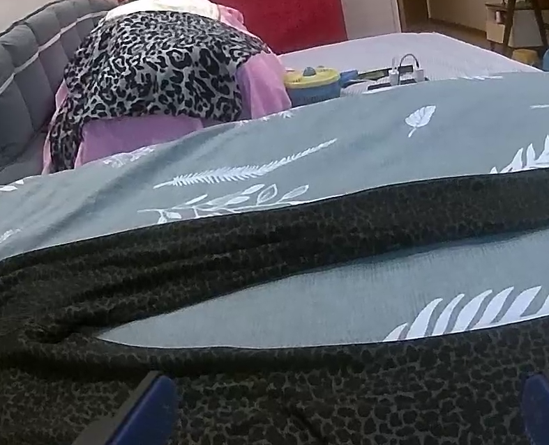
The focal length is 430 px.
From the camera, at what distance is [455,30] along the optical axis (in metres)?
4.516

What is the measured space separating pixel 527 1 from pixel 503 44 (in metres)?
0.467

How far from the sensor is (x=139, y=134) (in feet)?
3.748

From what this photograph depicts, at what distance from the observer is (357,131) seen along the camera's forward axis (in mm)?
696

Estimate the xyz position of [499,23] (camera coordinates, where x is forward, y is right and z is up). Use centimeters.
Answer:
(308.3, 186.9, 179.7)

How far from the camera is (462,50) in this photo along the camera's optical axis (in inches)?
74.28

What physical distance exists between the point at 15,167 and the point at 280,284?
1.291 meters

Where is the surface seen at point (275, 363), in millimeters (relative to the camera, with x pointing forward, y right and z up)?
(328, -1, -111)

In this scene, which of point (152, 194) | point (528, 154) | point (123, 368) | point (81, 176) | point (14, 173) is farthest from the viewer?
point (14, 173)

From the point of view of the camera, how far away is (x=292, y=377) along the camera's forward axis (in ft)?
1.041

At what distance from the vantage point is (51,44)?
1.652 meters

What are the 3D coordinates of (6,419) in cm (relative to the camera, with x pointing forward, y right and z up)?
(33.5, -27.8, -18.4)

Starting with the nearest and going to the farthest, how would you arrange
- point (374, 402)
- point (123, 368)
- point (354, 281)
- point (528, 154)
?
point (374, 402) → point (123, 368) → point (354, 281) → point (528, 154)

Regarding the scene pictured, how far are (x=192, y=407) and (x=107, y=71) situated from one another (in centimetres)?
114.2

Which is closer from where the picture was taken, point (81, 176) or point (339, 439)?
point (339, 439)

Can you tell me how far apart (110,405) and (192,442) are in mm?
104

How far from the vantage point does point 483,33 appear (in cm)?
391.4

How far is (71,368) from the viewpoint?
0.372 metres

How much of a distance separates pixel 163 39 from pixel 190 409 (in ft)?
3.861

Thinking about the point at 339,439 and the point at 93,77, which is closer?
the point at 339,439

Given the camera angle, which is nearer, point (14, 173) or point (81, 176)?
point (81, 176)

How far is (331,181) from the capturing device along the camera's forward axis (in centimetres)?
59.9

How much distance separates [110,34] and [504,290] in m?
1.532
